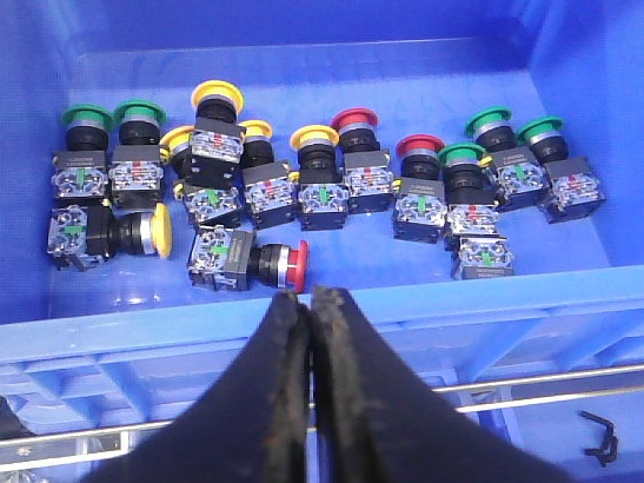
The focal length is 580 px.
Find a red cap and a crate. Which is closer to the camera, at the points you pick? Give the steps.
Red cap: pixel (356, 114), depth ≈ 45.1 cm
Crate: pixel (426, 34), depth ≈ 53.2 cm
Compare the depths: 45.1 < 53.2
Closer to the camera: red cap
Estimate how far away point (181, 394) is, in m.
0.330
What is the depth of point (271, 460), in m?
0.064
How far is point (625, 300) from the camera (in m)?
0.244
